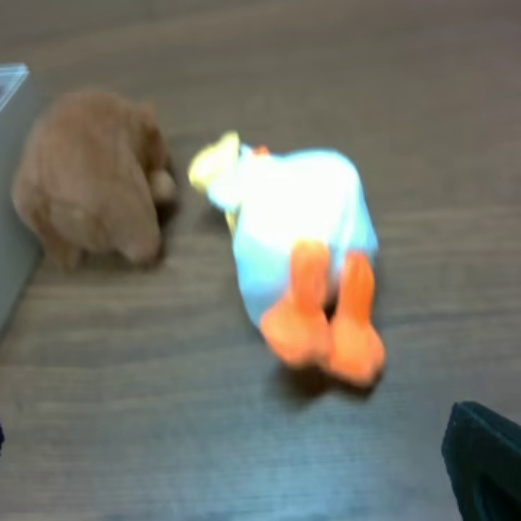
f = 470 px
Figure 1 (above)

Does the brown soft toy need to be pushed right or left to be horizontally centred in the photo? right
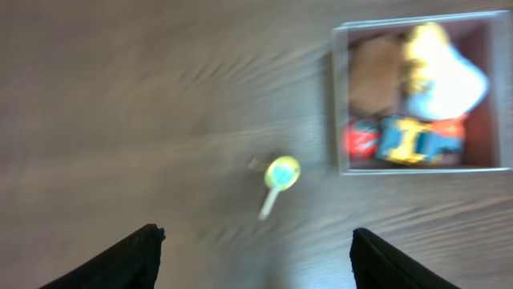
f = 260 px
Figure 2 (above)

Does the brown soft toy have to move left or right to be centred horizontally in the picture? left
